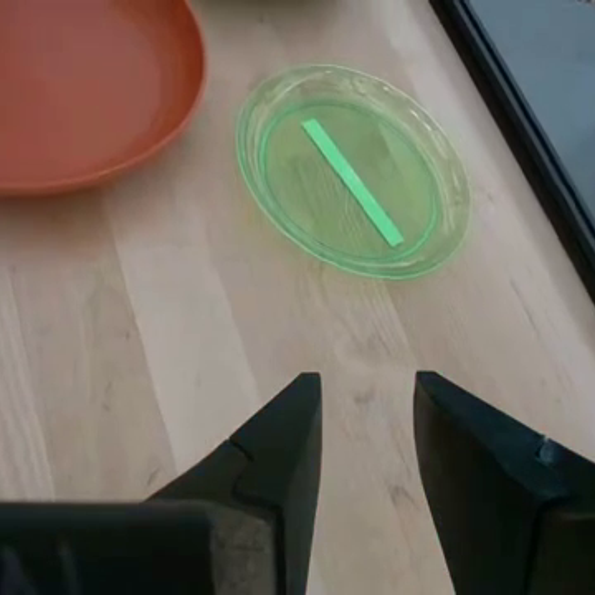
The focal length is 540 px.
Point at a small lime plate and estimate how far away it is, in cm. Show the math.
Pixel: (354, 169)
Edges: (264, 82), (443, 261)
Span in the image = sqrt((443 - 264)^2 + (261 - 82)^2) = 253 px
Real span: about 16.2 cm
Depth = focal length * real span / span in the image = 540 * 16.2 / 253 = 34.6 cm
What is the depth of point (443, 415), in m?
0.085
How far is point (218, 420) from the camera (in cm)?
24.6
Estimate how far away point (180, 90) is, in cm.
29.9
